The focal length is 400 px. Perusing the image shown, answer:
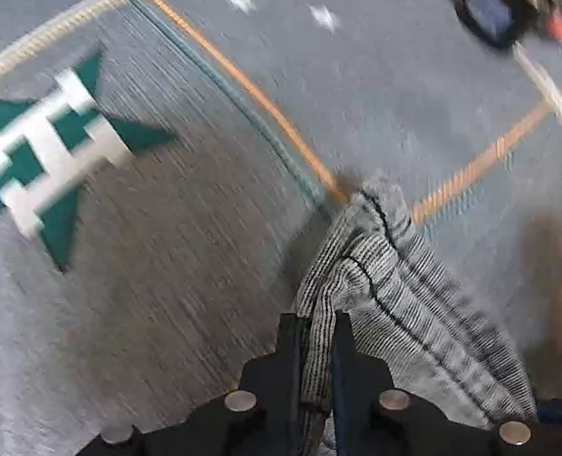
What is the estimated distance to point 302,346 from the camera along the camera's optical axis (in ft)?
0.347

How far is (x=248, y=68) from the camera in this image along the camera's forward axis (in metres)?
0.180

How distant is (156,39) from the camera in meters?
0.178

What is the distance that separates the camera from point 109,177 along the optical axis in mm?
147

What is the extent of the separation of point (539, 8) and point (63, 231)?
1.045 ft

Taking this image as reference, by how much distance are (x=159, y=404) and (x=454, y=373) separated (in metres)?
0.109

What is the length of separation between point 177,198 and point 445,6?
0.249 metres

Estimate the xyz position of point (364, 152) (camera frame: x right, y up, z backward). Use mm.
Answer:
(39, 35, -177)

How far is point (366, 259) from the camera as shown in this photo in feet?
0.450

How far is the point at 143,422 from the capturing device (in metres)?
0.118

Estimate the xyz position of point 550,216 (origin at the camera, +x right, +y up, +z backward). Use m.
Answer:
(0.170, 0.007, -0.207)

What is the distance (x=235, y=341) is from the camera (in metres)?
0.135

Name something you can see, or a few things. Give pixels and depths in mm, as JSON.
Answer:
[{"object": "pants", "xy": [395, 271], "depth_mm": 139}, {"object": "green star emblem", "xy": [49, 156], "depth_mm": 145}, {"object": "grey bedspread", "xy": [120, 329], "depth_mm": 128}]

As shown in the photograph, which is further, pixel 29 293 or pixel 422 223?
pixel 422 223

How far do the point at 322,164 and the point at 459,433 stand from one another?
12.4 cm

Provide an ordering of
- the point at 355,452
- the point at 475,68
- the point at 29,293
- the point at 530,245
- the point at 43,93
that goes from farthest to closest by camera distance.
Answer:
the point at 475,68
the point at 530,245
the point at 43,93
the point at 29,293
the point at 355,452

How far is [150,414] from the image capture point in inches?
4.70

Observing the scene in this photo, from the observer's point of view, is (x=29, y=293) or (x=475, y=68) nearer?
(x=29, y=293)
